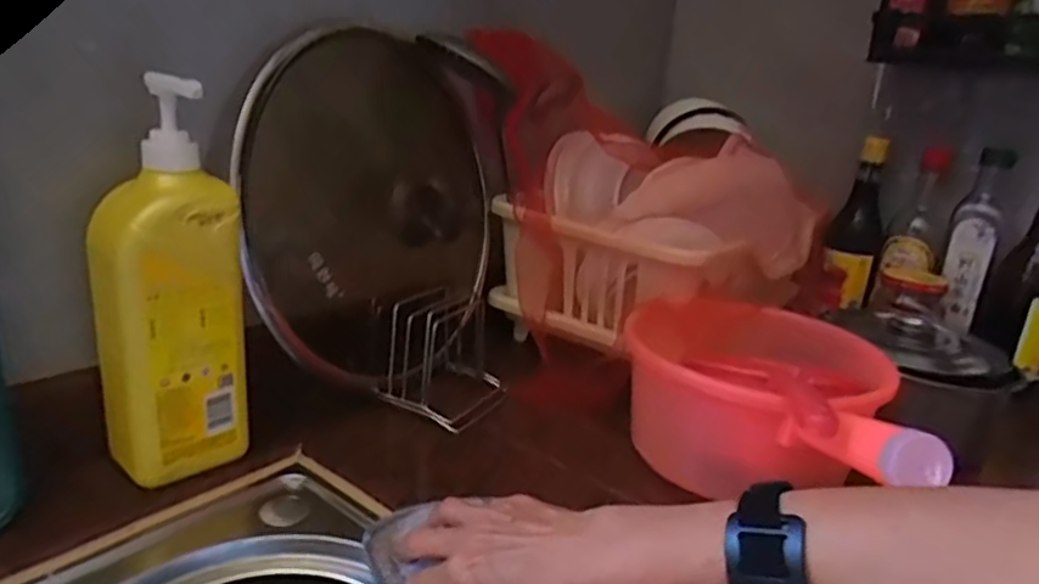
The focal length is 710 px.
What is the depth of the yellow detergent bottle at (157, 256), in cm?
49.4
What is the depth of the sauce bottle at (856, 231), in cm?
91.0
